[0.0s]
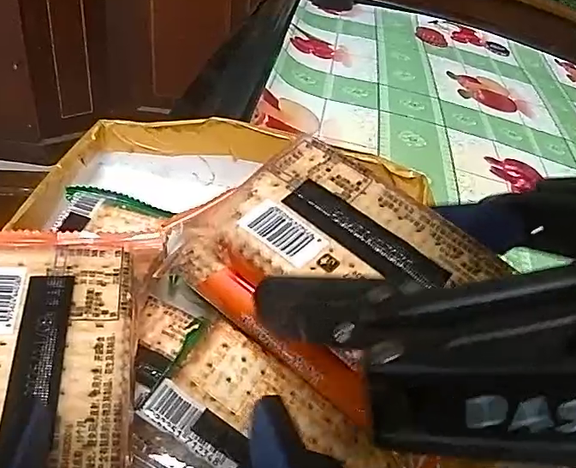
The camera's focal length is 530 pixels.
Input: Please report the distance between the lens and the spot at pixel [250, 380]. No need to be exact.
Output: 16 cm
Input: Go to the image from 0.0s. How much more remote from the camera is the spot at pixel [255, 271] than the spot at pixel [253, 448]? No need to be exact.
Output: 5 cm
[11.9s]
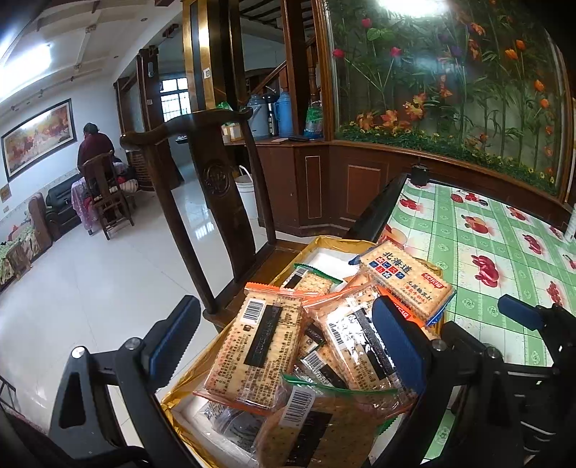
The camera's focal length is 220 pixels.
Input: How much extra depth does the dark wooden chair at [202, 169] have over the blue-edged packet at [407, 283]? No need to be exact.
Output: 31 cm
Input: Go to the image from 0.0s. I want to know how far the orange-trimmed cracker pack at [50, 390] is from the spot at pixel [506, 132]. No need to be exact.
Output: 45 cm
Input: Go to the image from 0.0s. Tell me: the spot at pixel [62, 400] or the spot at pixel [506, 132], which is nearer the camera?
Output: the spot at pixel [62, 400]
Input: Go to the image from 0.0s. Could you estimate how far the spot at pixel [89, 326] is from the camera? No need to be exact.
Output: 14 cm
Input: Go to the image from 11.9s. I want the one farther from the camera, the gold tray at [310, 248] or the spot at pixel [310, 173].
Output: the spot at pixel [310, 173]
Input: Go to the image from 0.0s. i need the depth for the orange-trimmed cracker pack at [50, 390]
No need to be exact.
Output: 12 cm
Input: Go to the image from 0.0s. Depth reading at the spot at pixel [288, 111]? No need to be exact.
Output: 40 cm
